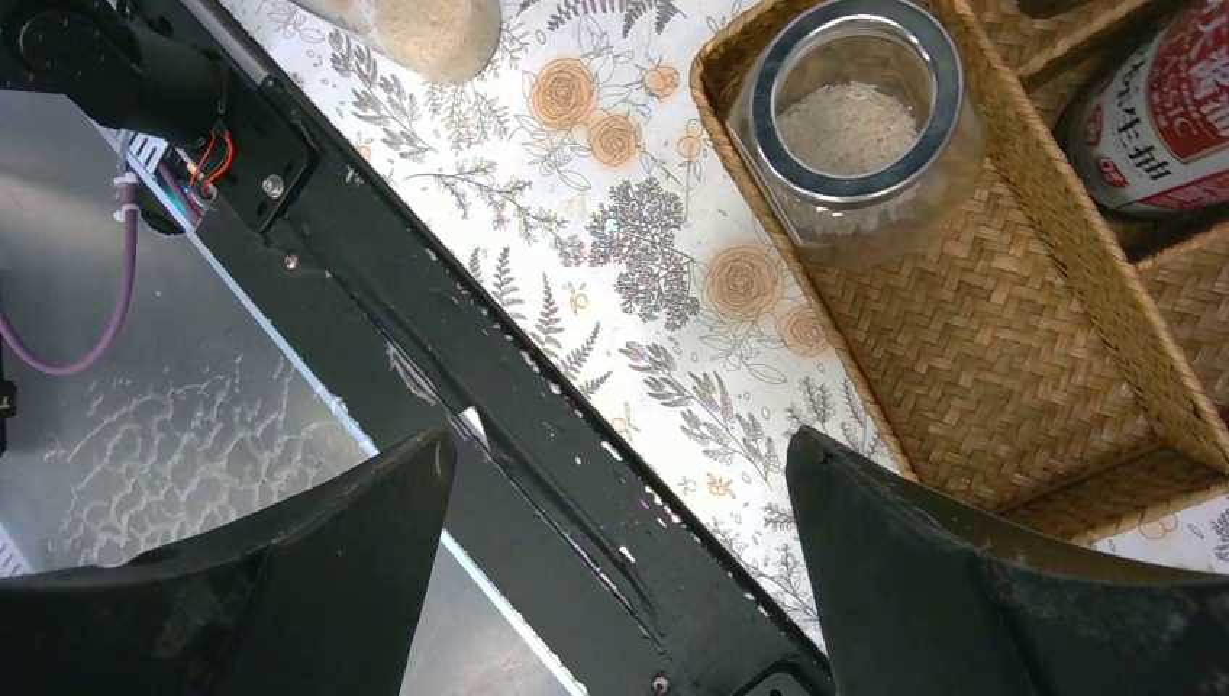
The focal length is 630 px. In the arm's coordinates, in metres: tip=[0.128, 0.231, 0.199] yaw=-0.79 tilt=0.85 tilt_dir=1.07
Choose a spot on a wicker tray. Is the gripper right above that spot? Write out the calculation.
Wicker tray: pixel (1038, 405)
Going straight down, the gripper lands at: (737, 365)
Gap right in the image ≈ 0.139 m
Gap up in the image ≈ -0.016 m
Image right, in the arm's axes = (cos(yaw), sin(yaw)) = (cos(-0.79), sin(-0.79)) = (0.704, -0.710)
Image up, in the arm's axes = (-sin(yaw), cos(yaw)) = (0.710, 0.704)
Move = gap right · image right + gap up · image up = 0.139 · (0.704, -0.710) + (-0.016) · (0.710, 0.704) = (0.086, -0.110) m
New position = tip + move = (0.128, 0.231) + (0.086, -0.110) = (0.214, 0.121) m
Distance to move = √(0.086² + (-0.110)²) = 0.140 m
Lined up (within 0.02 m)? 0.140 ≥ 0.02, so no
